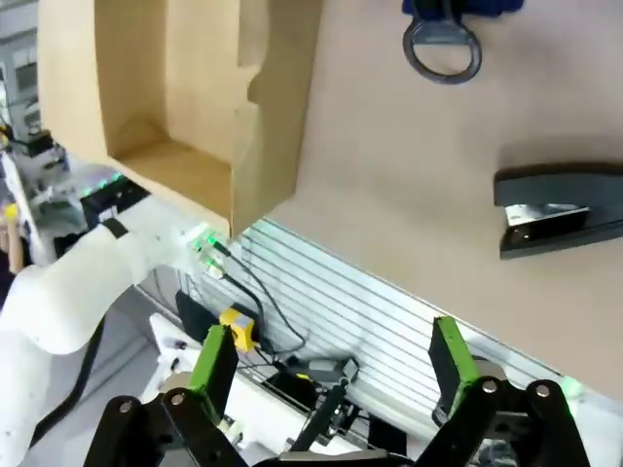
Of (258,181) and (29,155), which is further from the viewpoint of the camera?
(29,155)

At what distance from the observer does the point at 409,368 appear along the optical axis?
57.1 centimetres

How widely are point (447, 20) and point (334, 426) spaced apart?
2.397ft

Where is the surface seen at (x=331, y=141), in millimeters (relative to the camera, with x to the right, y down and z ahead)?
(16, -79, 274)

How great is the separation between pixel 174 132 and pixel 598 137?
38.9 centimetres

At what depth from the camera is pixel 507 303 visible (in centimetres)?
25.8

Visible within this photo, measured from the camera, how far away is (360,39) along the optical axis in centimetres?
21.7

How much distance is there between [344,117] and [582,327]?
0.261 meters

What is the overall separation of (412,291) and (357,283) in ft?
0.770

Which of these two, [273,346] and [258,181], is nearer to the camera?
[258,181]

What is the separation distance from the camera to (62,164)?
5.932 feet

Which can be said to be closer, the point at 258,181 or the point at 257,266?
the point at 258,181

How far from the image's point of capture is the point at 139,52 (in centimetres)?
28.0

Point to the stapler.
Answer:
(560,209)

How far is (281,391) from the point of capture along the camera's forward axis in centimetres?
77.1

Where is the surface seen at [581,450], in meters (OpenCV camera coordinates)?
(0.071, 0.055, 0.060)

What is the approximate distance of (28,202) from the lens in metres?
1.602

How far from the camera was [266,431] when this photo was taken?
84.1 centimetres
